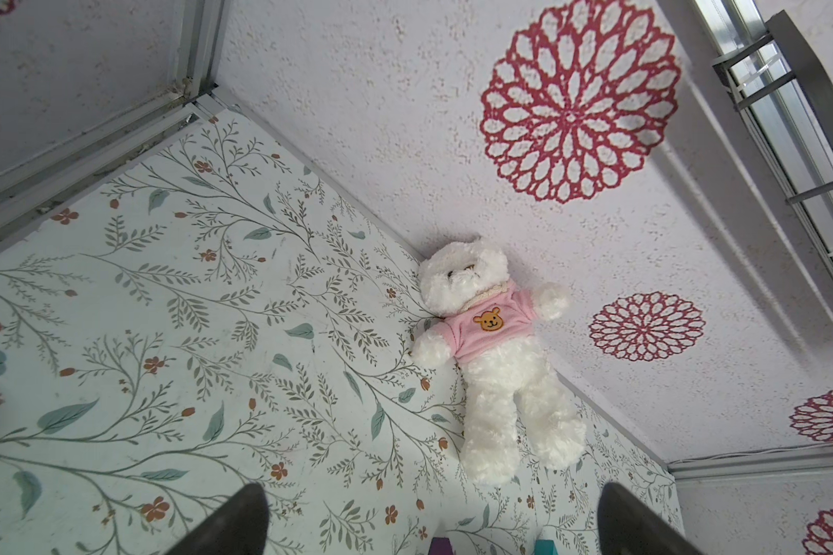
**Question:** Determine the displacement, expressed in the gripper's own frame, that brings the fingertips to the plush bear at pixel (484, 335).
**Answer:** 0.060 metres to the right, 0.150 metres down, 0.327 metres forward

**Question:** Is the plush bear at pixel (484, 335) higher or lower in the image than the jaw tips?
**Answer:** Higher

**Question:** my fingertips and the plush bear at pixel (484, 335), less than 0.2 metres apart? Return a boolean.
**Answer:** False

